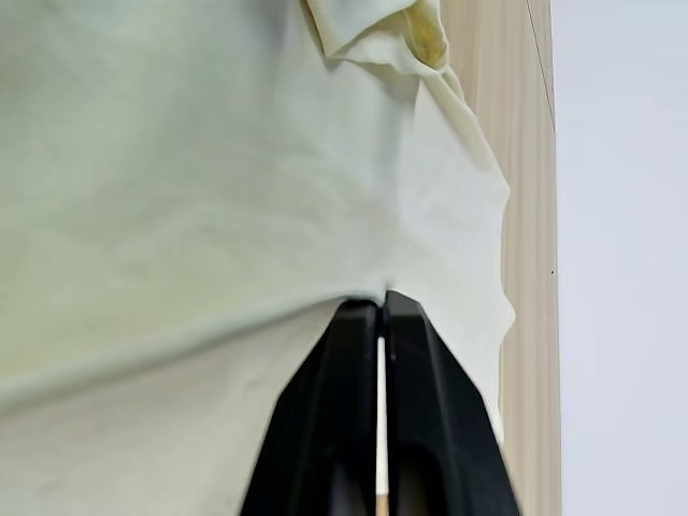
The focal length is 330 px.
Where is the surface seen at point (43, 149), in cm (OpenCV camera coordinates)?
(-8.7, -3.6, 9.1)

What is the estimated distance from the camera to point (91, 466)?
10.2cm

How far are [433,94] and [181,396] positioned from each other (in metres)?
0.224

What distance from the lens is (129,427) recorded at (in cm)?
10.9

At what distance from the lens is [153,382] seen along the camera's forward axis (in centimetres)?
11.2

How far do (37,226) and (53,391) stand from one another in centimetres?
4.8

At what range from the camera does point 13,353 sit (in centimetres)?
8.8

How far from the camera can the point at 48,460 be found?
9.4 cm

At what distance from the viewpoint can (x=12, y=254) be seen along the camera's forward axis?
8.8cm

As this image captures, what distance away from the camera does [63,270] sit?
0.095 m

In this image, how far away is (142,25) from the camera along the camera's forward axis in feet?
0.350

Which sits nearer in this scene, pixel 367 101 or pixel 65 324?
pixel 65 324

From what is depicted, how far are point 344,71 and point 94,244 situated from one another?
13.1 cm

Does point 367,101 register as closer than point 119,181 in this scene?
No

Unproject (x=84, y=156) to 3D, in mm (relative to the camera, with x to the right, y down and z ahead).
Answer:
(-80, -36, 98)

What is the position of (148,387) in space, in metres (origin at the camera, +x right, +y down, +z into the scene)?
(-0.069, 0.038, 0.112)

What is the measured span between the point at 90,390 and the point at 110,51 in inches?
4.18

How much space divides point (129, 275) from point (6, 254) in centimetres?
2.9

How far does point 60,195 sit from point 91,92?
3.3 cm

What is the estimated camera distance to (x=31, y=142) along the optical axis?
90 mm

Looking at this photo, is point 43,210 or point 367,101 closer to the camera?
point 43,210
